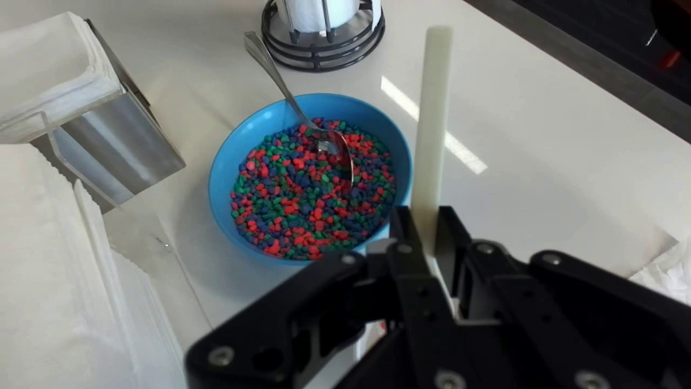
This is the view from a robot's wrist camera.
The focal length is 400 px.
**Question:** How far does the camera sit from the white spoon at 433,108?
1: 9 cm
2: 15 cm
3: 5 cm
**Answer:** 2: 15 cm

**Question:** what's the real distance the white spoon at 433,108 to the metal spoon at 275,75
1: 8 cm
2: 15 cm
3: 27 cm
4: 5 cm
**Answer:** 3: 27 cm

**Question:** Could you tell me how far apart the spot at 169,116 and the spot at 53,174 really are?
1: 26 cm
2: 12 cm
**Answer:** 1: 26 cm

